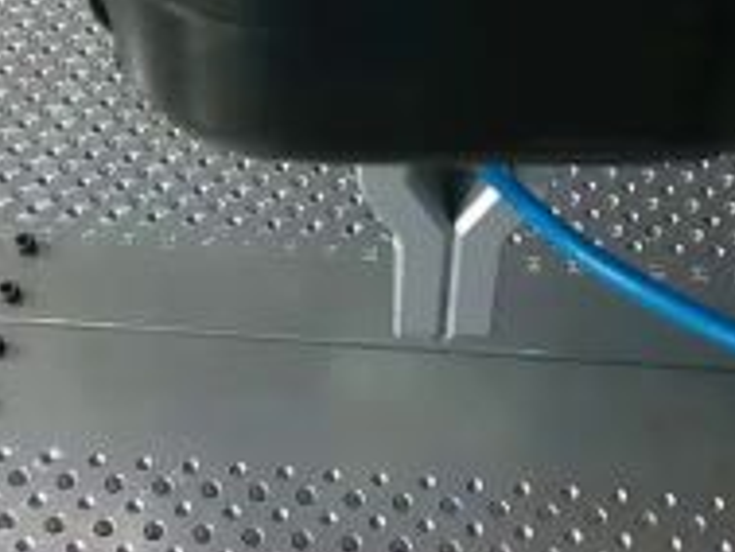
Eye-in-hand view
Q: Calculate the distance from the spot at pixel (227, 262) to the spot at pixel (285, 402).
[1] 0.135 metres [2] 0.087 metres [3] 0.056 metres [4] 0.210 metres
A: [2] 0.087 metres
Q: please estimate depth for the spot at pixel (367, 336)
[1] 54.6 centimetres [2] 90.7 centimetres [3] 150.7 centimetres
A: [1] 54.6 centimetres
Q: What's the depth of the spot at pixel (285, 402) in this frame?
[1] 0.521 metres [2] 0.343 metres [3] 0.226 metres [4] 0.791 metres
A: [1] 0.521 metres
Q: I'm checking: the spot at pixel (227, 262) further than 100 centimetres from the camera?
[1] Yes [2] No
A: [2] No
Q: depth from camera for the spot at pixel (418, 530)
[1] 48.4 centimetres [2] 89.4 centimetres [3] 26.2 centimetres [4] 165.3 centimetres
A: [1] 48.4 centimetres
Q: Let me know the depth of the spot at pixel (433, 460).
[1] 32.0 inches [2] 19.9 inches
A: [2] 19.9 inches
